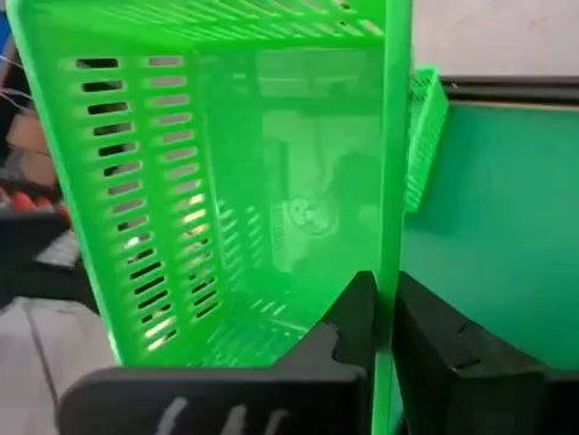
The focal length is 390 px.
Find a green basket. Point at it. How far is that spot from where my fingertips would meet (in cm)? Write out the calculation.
Where the fingertips would meet: pixel (379, 286), depth ≈ 10.9 cm
Green basket: pixel (427, 92), depth ≈ 41.1 cm
Forward = object depth - fingertip depth = 41.1 - 10.9 = 30.2 cm
Right of the fingertips ≈ 8.0 cm
Down from the fingertips ≈ -15.3 cm
Straight-line distance = √(forward² + right² + down²) = √(30.2² + 8.0² + (-15.3)²) = 34.8 cm
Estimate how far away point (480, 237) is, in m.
0.365
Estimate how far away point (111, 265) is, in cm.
15.7
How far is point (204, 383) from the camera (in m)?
0.034
